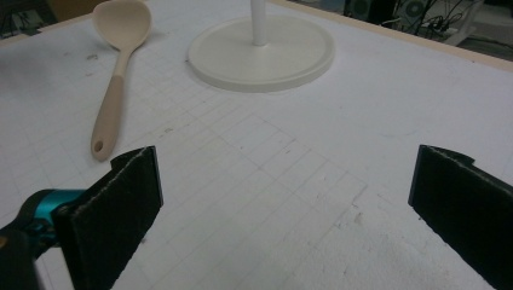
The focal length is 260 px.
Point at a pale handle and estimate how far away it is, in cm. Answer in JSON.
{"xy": [105, 129], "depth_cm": 25.8}
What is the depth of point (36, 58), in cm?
41.1
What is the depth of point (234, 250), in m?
0.181
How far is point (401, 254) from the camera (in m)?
0.172
